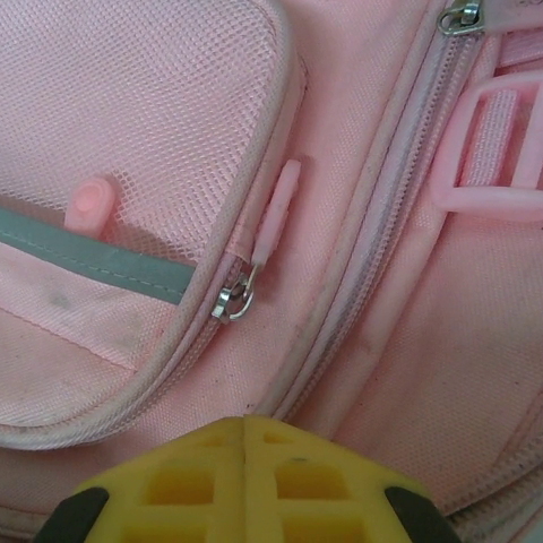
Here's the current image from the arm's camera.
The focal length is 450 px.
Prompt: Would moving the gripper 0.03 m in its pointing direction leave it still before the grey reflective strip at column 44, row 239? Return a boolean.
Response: true

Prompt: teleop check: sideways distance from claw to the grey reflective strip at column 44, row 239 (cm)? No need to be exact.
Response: left by 6 cm

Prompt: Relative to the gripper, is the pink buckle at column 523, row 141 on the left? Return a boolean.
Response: false

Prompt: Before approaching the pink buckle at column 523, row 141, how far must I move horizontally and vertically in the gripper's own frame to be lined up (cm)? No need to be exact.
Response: right by 6 cm; up by 5 cm

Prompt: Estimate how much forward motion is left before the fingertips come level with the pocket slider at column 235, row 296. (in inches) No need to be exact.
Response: 1 in

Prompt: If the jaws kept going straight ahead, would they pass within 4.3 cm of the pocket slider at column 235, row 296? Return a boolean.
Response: true

